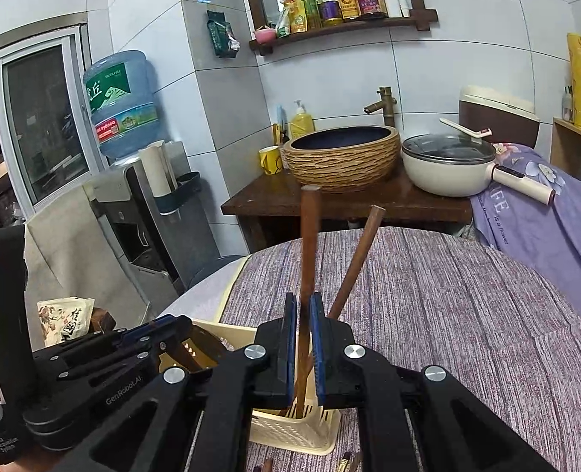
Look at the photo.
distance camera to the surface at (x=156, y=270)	93.8 centimetres
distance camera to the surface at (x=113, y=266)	98.1 centimetres
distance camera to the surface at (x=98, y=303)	89.5 centimetres
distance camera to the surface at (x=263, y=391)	6.8 centimetres
